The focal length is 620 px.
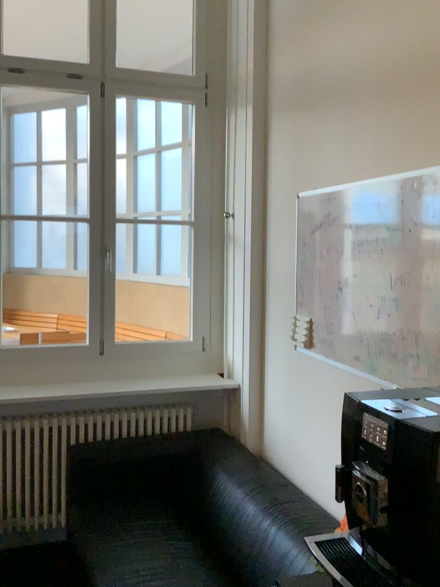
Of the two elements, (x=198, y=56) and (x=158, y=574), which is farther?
(x=198, y=56)

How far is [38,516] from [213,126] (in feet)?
7.96

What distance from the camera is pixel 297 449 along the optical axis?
110 inches

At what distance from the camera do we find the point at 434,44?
1.77 metres

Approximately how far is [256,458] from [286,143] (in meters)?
1.51

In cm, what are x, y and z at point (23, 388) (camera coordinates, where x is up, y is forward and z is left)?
(-50, 332, 103)

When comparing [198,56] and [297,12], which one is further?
[198,56]

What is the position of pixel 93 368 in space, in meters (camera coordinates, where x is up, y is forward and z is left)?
(-0.42, 3.56, 0.72)

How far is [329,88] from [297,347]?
1129mm

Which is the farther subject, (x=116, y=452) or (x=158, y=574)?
(x=116, y=452)

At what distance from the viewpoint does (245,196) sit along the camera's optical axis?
3231 millimetres

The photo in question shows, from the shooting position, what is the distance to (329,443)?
2.41 m

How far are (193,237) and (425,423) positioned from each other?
279 cm

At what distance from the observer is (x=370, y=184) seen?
2115mm

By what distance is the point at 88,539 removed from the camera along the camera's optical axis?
269 cm

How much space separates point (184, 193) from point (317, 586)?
252cm

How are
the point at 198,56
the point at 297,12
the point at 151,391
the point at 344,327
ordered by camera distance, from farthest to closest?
the point at 198,56 > the point at 151,391 > the point at 297,12 > the point at 344,327

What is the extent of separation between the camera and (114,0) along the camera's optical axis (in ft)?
11.5

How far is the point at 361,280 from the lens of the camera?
220 cm

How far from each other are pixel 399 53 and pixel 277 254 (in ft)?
4.14

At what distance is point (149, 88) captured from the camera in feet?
11.9

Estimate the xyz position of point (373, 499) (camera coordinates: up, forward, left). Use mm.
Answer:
(-428, 1305, -320)

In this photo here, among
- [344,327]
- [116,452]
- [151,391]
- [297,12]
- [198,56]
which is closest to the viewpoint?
[344,327]
